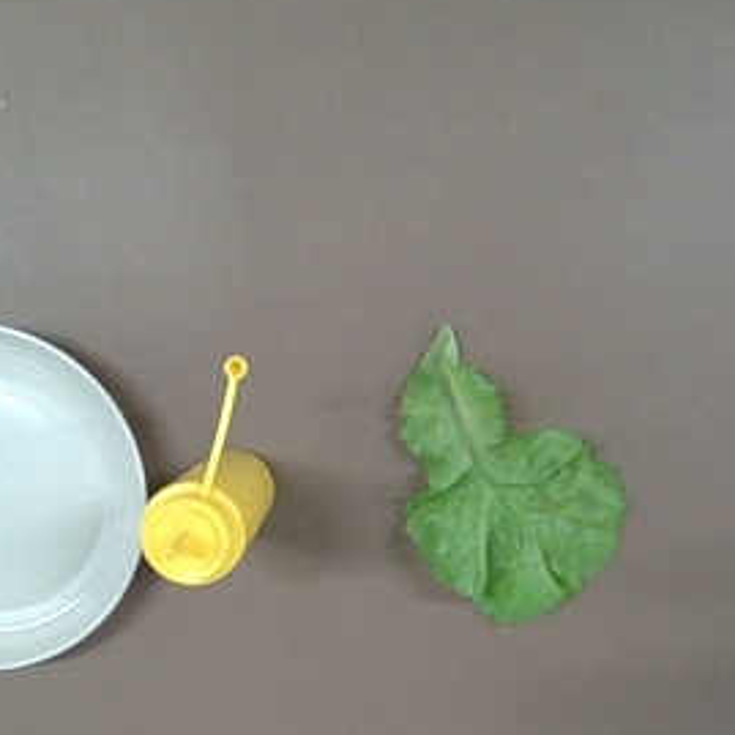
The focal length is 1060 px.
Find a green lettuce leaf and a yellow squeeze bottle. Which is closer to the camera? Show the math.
Green lettuce leaf: at (515, 523), depth ≈ 60.4 cm
Yellow squeeze bottle: at (206, 517), depth ≈ 46.0 cm
Depths: 46.0 < 60.4
Closer: yellow squeeze bottle
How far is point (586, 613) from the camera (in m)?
0.621
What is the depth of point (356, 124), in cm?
58.1
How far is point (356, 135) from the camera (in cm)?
58.2
